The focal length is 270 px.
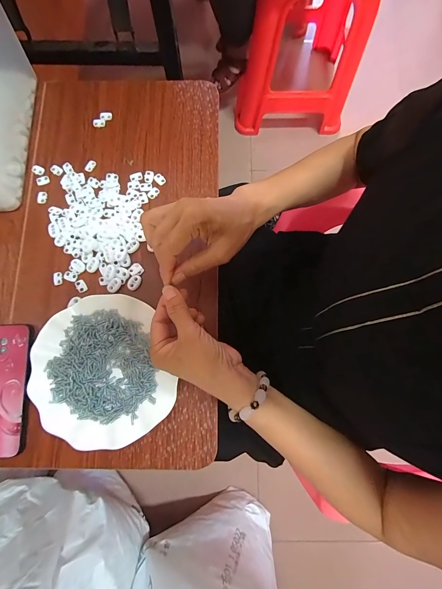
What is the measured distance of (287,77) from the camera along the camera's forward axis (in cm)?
115.2

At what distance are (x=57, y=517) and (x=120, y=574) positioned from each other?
18.2cm

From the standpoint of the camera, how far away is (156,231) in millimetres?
275

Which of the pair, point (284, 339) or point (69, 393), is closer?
point (69, 393)

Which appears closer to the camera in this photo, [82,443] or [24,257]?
[82,443]

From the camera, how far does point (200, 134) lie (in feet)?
1.406

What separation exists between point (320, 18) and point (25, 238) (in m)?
1.245

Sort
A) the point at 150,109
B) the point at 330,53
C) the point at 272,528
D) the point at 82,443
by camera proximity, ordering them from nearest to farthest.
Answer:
the point at 82,443
the point at 150,109
the point at 272,528
the point at 330,53

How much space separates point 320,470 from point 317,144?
107.9 centimetres

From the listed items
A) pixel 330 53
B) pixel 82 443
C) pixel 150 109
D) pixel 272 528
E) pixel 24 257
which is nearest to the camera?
pixel 82 443

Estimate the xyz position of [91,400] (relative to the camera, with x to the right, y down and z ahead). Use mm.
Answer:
(-164, 134, 339)

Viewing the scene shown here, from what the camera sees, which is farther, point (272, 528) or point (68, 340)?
point (272, 528)

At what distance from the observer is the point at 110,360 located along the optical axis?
35.7 cm

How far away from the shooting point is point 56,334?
35.3 cm

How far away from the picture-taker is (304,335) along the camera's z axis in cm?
48.1

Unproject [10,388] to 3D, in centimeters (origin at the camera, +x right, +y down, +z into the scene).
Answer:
(-27.3, 12.1, 34.9)

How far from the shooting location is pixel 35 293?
0.392 metres

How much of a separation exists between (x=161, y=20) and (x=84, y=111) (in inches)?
9.03

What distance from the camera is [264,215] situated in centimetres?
30.4

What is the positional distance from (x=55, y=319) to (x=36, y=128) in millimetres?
308

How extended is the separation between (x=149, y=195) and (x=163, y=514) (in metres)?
0.837

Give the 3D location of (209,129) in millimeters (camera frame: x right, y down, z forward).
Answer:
(-19, -265, 431)

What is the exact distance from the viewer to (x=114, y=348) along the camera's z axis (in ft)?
1.181
